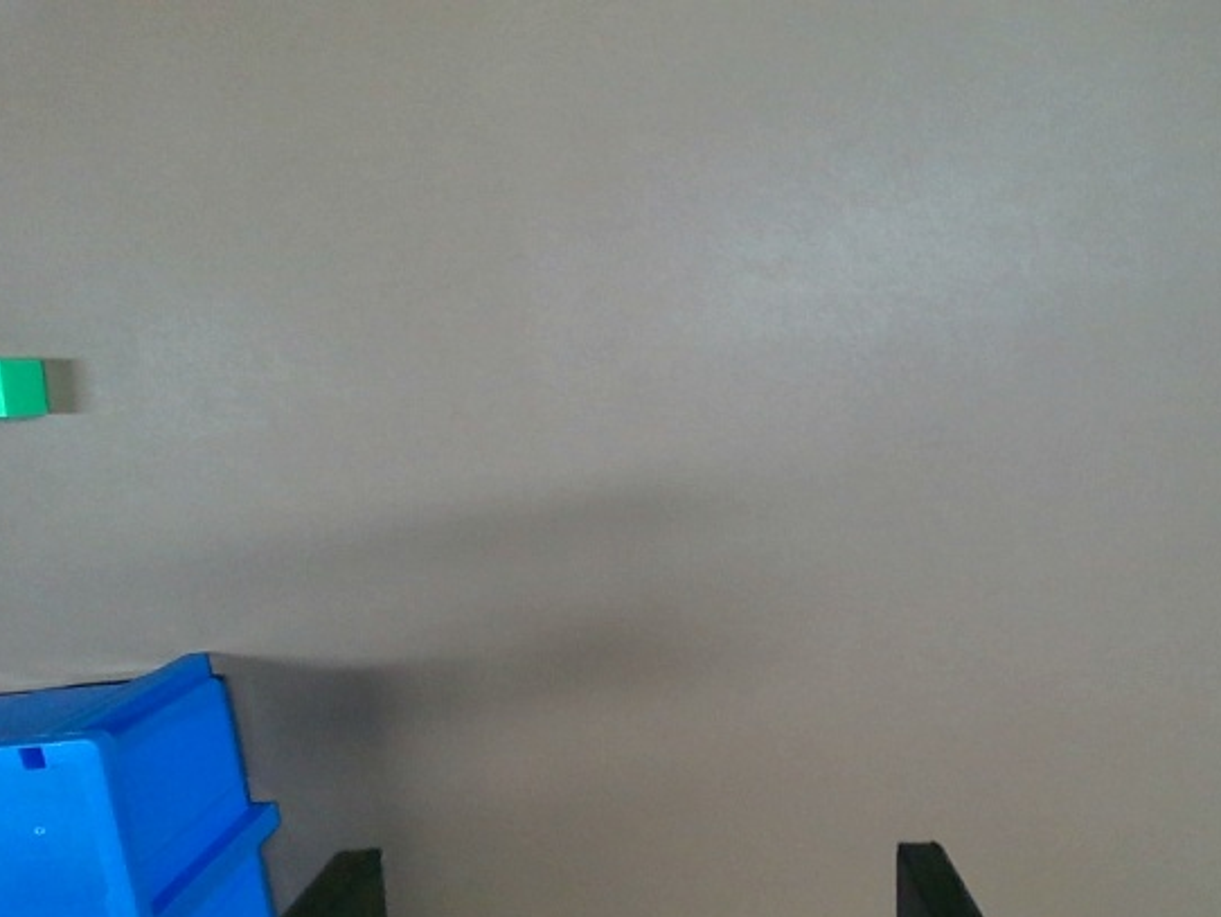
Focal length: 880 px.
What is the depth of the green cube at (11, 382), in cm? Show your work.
True size ≈ 3.7 cm
Opposite edges: (11, 359), (11, 417)
Size in pixels = 417 - 359 = 58 px
Depth = focal length × true size / size in pixels = 880 × 3.7 / 58 = 56.1 cm
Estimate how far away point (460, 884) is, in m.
0.638
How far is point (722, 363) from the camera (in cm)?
55.3
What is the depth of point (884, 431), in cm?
55.8
